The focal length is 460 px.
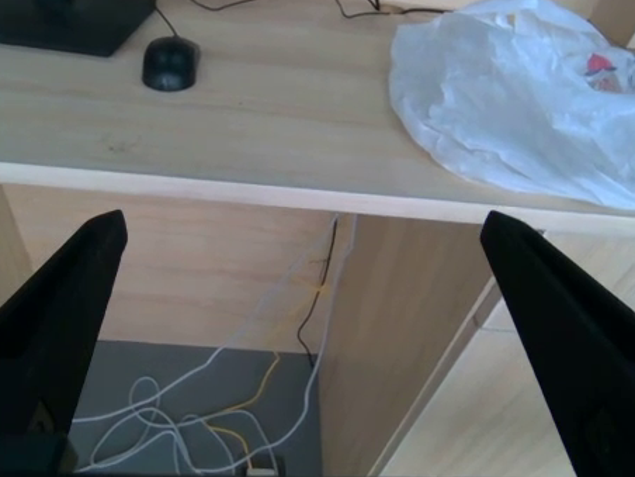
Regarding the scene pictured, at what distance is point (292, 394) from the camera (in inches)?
48.33

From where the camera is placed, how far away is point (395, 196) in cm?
35.9

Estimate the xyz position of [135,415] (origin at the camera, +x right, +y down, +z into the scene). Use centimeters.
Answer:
(-46.2, 45.3, 113.7)

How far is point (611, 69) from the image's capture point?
526 millimetres

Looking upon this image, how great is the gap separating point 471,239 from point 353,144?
18.6 centimetres

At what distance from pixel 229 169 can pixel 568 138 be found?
0.783 feet

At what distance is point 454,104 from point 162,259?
0.811 m

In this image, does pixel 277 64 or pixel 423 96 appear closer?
pixel 423 96

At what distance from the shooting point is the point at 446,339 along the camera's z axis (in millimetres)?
548

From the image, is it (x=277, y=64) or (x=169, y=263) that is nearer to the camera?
(x=277, y=64)

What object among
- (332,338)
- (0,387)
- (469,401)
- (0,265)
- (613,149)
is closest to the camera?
(0,387)

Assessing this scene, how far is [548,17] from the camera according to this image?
1.758 ft

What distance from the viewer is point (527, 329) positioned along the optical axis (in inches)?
4.54

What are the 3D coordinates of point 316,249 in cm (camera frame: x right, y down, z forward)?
(-0.1, 2.7, 103.9)

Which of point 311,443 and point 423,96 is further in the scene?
point 311,443

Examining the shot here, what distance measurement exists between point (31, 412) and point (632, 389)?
4.01 inches

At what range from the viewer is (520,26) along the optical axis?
0.539m

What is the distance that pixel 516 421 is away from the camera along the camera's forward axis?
631 millimetres

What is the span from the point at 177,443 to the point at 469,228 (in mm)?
938

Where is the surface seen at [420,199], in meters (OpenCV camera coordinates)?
(0.078, -0.029, 0.361)

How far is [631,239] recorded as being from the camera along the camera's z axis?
16.09 inches

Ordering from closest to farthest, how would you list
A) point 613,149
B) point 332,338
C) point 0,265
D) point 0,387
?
1. point 0,387
2. point 613,149
3. point 0,265
4. point 332,338

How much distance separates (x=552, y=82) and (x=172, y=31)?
41.7 cm
